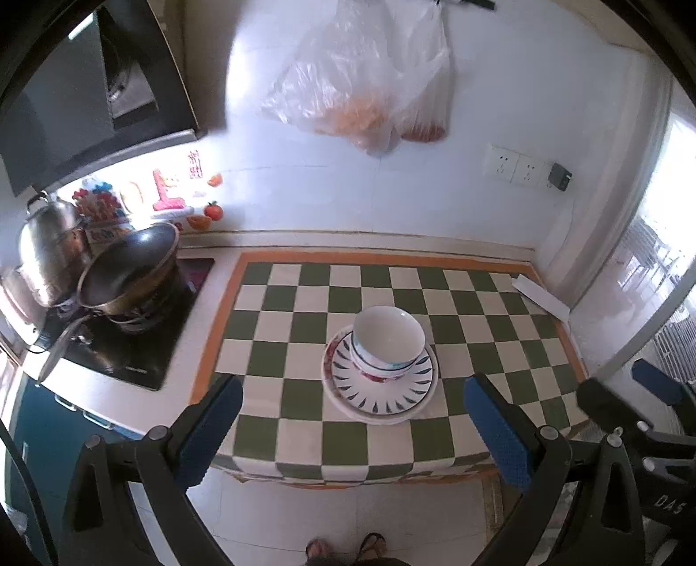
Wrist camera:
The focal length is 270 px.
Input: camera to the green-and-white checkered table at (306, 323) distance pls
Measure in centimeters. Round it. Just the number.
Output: 56
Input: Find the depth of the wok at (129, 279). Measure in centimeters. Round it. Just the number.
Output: 55
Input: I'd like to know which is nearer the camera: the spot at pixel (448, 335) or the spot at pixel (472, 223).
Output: spot at pixel (448, 335)
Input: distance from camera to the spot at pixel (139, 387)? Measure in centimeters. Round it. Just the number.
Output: 41
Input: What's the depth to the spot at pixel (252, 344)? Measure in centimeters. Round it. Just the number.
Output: 52
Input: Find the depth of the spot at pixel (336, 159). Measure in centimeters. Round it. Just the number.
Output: 59
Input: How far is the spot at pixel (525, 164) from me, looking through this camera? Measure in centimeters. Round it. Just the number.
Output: 55
